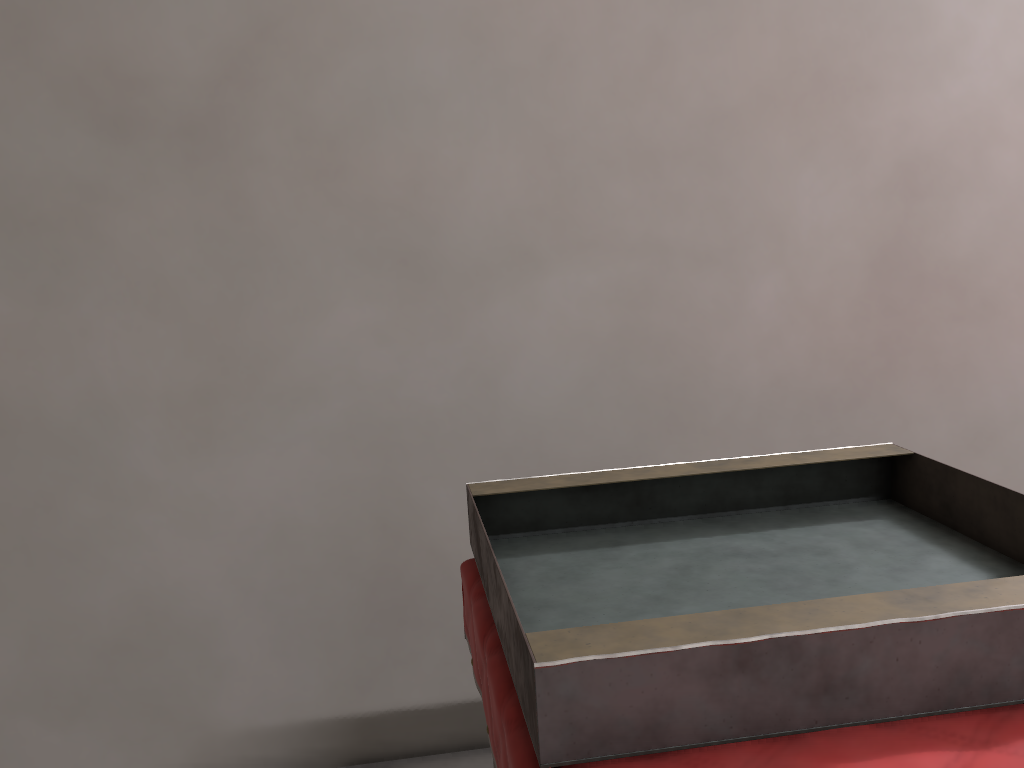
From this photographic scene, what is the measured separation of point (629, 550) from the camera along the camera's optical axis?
991 millimetres

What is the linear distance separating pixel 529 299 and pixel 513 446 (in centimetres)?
22.0

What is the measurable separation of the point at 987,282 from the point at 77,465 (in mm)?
1390

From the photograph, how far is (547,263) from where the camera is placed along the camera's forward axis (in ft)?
4.530

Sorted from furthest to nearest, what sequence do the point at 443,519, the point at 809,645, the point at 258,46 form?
1. the point at 443,519
2. the point at 258,46
3. the point at 809,645

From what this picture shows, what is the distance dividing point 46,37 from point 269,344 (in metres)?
0.491

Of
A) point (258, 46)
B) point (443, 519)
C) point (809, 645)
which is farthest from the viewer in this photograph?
point (443, 519)

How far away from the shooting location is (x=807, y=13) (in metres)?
1.382

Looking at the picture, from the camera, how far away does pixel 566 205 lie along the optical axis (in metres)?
1.372

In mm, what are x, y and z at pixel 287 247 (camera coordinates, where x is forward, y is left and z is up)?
(1326, 314, 191)

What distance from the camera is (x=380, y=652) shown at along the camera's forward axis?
56.31 inches

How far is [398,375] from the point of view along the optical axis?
4.507 ft

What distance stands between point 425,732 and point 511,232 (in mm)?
773

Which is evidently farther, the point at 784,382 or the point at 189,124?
the point at 784,382

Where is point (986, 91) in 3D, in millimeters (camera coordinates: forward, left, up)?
(1437, -720, 444)

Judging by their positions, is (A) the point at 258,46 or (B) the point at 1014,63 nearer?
(A) the point at 258,46

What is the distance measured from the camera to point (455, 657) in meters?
1.448

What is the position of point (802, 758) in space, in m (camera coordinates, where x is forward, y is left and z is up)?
(0.594, -0.182, -0.235)

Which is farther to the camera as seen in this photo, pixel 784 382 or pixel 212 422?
pixel 784 382

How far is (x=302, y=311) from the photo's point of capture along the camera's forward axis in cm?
134.2

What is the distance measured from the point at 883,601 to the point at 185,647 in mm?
1064

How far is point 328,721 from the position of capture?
4.706ft

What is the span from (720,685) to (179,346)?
0.965m
